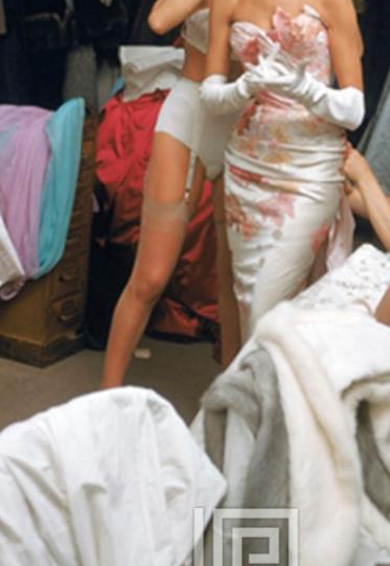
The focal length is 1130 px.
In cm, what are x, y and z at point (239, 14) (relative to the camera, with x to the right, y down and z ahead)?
(8, -46, 192)

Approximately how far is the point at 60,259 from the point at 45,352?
0.24 metres

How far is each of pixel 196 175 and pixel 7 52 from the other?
0.85 meters

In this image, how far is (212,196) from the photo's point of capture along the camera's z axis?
6.84ft

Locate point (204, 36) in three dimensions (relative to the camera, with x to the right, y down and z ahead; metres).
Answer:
(0.02, -0.45, 2.02)

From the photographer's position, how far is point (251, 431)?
1155mm

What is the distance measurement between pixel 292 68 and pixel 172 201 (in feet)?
1.11

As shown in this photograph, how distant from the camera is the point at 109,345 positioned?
82.1 inches

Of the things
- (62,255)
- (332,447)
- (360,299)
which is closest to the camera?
(332,447)

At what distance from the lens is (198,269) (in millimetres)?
2758

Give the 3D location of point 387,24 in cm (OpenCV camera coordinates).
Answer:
(54, -72, 309)

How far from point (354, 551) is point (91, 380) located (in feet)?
2.91

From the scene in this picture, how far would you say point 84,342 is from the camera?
81.9 inches

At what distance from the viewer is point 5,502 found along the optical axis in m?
0.91

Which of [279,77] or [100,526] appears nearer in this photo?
[100,526]

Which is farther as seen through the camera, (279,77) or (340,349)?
(279,77)

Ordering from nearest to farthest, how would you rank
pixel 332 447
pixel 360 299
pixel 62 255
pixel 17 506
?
pixel 17 506, pixel 332 447, pixel 360 299, pixel 62 255

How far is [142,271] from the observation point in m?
2.05

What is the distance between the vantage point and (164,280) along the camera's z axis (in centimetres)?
204

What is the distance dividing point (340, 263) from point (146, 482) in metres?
1.07

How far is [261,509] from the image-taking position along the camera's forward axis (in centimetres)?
111

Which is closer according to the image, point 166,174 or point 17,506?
point 17,506

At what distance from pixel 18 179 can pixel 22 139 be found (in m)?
0.08
